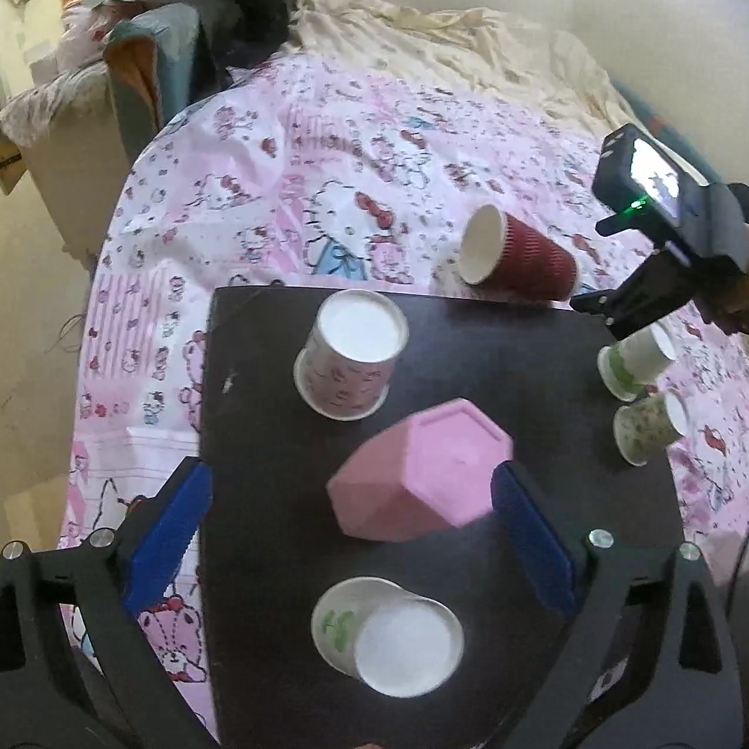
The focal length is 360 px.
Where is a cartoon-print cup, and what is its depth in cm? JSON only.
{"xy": [348, 362], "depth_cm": 20.1}
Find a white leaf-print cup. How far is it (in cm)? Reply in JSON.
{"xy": [389, 632], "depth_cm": 12.6}
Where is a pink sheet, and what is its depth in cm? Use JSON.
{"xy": [289, 180], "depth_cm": 37.3}
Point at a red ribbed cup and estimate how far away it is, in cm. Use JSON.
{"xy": [519, 256], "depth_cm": 30.4}
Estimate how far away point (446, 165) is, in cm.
45.1
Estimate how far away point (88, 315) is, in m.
0.26
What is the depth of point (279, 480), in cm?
22.9
